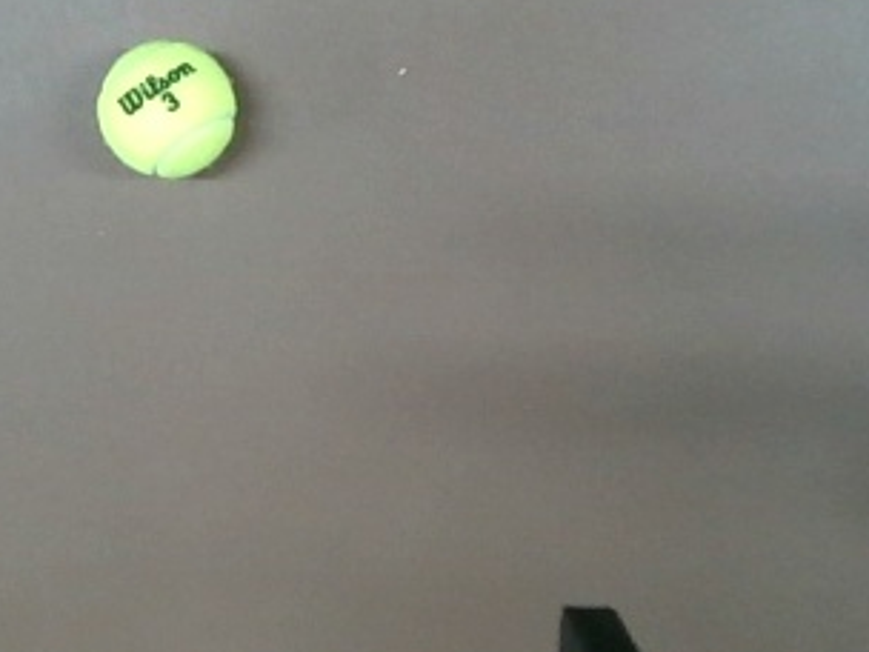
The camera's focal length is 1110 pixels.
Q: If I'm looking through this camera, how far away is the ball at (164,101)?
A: 53.5 centimeters
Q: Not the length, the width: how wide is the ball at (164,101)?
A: 6.7 centimeters
